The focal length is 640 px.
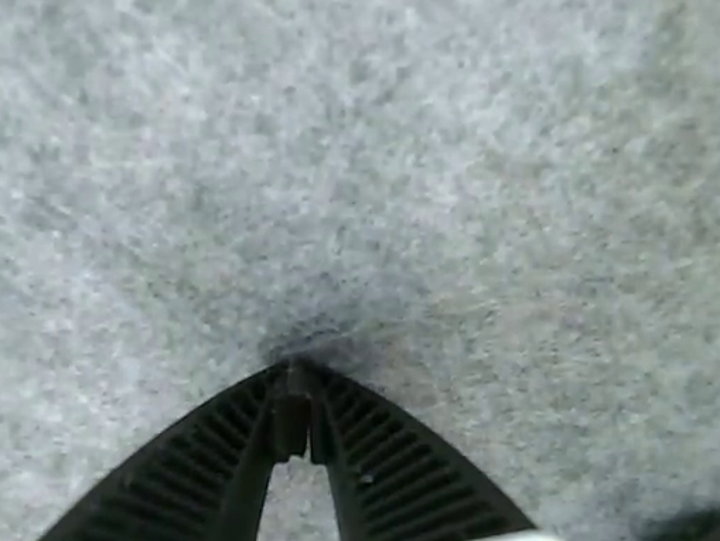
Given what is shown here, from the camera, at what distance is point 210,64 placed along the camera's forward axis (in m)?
0.094

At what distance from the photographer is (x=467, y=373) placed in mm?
122

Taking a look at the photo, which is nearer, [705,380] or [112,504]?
[112,504]

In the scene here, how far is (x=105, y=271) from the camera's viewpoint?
0.106 metres

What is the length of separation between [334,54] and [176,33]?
23mm

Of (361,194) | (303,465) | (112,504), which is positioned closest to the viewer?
(112,504)

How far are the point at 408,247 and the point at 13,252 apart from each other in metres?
0.065

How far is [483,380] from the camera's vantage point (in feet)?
0.404

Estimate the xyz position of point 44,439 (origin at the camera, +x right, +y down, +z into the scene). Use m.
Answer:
(-0.059, 0.032, 0.120)

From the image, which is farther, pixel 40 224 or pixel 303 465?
pixel 303 465

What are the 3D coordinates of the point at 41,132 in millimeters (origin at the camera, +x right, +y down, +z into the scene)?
(-48, -21, 94)

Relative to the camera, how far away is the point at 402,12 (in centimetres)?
9.4

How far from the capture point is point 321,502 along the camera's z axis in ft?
0.437

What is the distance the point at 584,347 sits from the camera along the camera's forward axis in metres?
0.121

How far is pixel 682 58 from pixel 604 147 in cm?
1.6

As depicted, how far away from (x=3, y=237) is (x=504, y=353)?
8.8 cm

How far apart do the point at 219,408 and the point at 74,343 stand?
3.0cm

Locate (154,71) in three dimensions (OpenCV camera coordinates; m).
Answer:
(-0.030, -0.029, 0.093)

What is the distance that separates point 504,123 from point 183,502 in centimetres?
7.3

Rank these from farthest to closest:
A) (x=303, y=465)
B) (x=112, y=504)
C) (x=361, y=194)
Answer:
(x=303, y=465) > (x=361, y=194) > (x=112, y=504)

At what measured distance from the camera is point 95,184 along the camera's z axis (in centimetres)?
9.9

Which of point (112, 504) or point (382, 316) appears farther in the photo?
point (382, 316)

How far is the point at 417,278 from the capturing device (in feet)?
0.372
